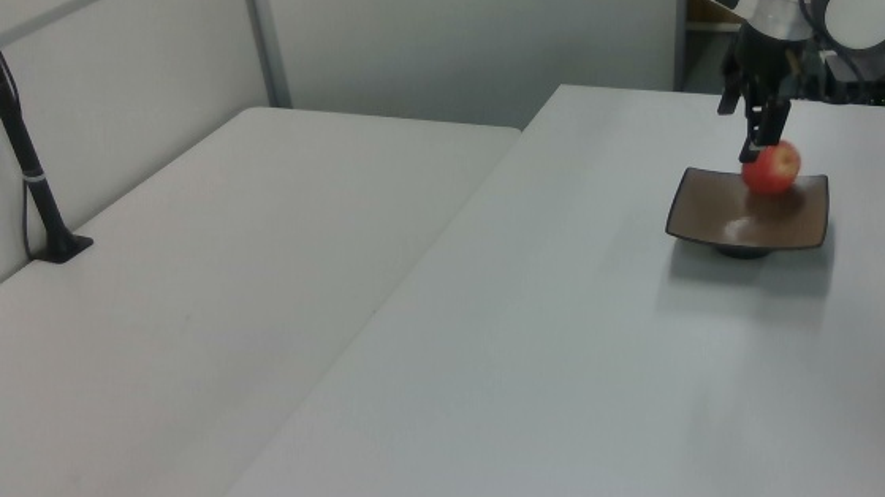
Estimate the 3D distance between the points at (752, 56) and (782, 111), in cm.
7.3
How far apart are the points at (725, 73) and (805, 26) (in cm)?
17.7
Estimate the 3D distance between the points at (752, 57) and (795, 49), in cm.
4.7
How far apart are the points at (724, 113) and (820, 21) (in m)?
0.31
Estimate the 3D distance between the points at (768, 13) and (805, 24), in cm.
4.2
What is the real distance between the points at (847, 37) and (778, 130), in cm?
20.6
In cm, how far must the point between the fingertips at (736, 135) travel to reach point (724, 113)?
4.3
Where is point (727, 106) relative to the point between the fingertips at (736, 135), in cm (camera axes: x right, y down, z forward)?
-0.8, -4.0, 1.6
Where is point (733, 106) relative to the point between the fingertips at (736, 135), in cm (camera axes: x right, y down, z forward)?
0.0, -4.1, 1.8
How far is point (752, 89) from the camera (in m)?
1.15
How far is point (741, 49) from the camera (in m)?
1.12
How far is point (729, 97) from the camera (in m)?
1.24
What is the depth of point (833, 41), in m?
0.96
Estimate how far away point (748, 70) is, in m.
1.12
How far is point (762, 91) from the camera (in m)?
1.14
